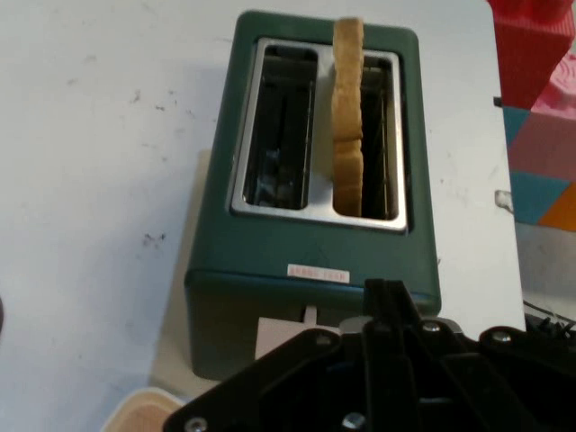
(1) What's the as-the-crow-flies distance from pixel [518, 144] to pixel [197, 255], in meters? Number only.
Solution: 0.883
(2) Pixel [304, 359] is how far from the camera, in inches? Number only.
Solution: 5.0
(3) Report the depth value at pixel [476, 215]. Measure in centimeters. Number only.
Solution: 49.4
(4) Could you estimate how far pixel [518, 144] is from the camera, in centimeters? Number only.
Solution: 100.3
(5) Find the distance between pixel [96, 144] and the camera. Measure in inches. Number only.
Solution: 19.6
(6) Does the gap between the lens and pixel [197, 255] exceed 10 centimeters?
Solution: Yes
